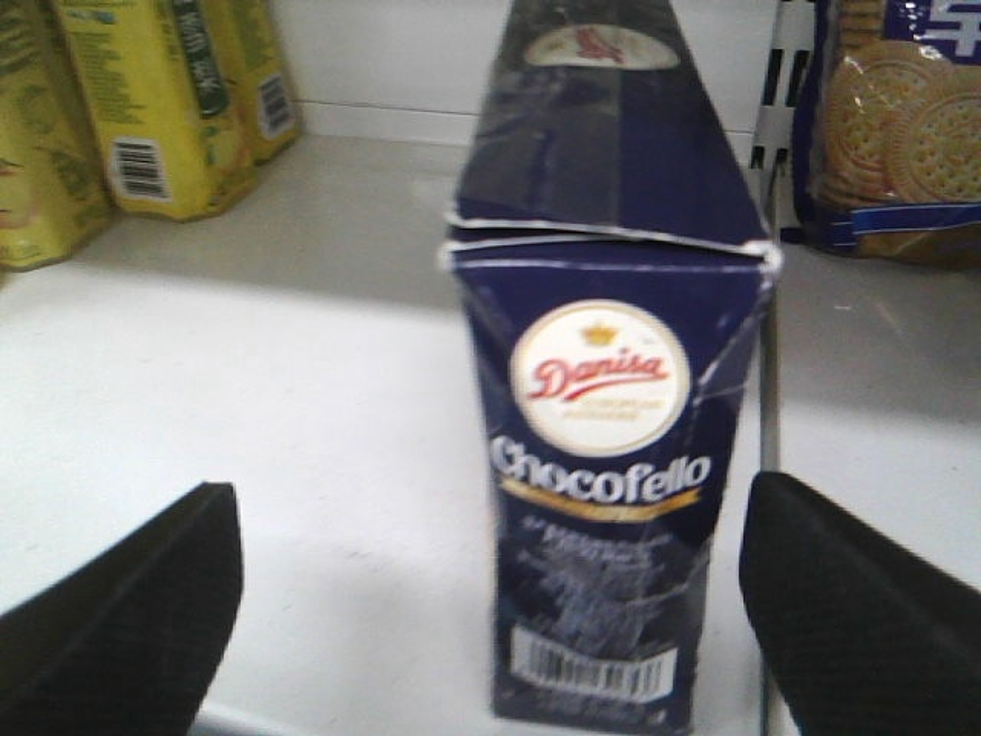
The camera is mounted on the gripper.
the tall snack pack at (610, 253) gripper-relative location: right 15 mm; up 48 mm; back 8 mm
